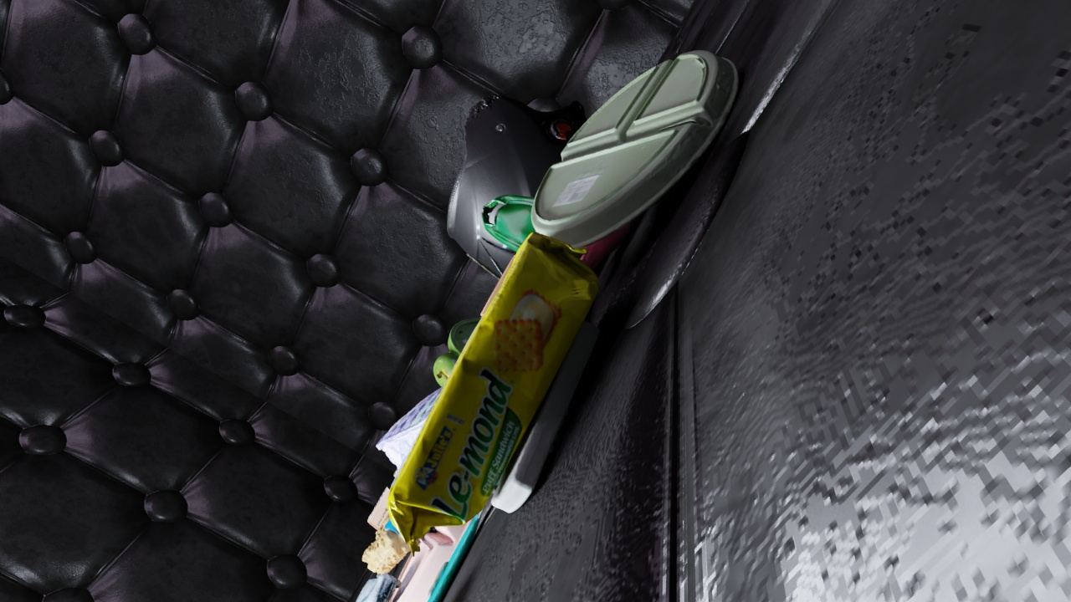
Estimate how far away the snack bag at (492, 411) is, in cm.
58.4
